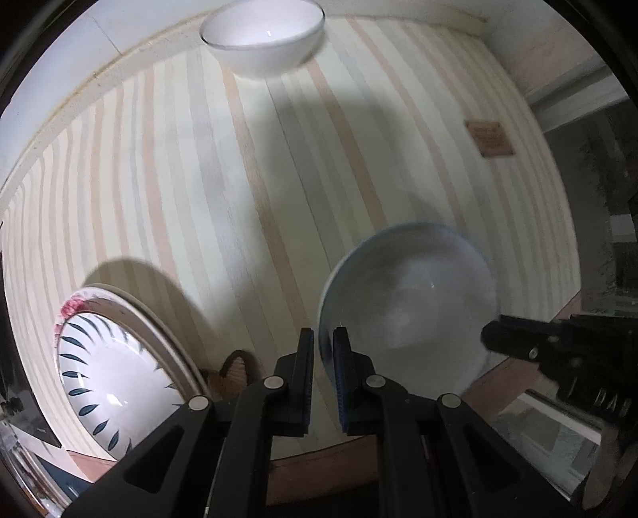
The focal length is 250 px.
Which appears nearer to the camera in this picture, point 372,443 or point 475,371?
point 475,371

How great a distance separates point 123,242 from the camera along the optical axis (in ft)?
0.556

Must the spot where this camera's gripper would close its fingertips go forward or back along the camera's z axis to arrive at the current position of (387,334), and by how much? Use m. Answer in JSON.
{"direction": "forward", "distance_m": 0.026}

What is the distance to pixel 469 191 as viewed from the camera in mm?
199

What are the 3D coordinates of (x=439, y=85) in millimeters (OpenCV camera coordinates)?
(135, -210, 195)

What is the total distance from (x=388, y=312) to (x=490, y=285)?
6.9cm

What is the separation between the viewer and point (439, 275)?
148 millimetres

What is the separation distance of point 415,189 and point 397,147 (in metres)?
0.041

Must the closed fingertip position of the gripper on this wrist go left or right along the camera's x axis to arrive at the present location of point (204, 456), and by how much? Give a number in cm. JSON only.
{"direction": "left", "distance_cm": 3.3}

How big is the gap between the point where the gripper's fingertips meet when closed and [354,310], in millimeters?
30

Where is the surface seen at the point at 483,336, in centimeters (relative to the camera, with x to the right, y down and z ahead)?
(9.5, 3.9, 11.7)

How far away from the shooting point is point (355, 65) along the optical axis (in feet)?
0.610

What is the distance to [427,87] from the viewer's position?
0.194 meters

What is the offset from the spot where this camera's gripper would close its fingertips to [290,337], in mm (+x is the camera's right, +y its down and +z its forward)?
(-23, 18, 56)

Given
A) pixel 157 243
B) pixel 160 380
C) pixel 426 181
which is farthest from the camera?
pixel 426 181

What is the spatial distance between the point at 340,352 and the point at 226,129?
0.646ft

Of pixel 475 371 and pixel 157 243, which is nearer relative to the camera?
pixel 475 371

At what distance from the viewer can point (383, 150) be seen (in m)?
0.190

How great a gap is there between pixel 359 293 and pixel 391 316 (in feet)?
0.097

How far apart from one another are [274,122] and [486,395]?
1.169 ft

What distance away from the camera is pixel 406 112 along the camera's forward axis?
0.192 meters

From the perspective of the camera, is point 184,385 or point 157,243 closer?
point 184,385

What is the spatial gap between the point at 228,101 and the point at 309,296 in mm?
193

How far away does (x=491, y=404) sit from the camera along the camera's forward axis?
209 mm

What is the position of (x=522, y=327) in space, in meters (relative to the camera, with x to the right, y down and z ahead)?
(0.109, 0.031, 0.097)

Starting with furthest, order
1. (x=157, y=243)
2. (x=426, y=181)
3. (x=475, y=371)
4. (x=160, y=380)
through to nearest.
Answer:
(x=426, y=181), (x=157, y=243), (x=160, y=380), (x=475, y=371)

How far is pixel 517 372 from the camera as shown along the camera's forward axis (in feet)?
0.695
